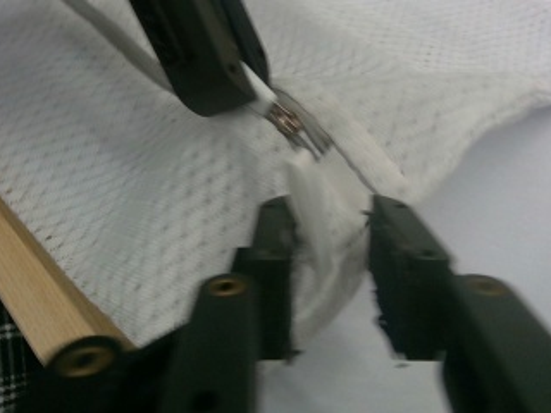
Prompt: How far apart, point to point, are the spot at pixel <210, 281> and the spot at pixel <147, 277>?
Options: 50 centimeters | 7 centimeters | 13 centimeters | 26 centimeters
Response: 7 centimeters

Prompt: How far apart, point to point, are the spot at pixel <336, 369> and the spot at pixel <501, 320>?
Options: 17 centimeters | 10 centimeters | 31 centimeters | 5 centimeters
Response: 10 centimeters

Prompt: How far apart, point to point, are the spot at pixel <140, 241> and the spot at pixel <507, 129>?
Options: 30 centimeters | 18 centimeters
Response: 18 centimeters

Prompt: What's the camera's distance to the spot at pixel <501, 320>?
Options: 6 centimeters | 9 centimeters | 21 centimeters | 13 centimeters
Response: 6 centimeters

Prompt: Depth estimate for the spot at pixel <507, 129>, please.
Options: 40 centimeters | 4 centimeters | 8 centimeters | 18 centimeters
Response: 18 centimeters

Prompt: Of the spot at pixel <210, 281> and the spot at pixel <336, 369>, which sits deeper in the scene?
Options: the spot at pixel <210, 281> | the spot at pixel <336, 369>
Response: the spot at pixel <336, 369>

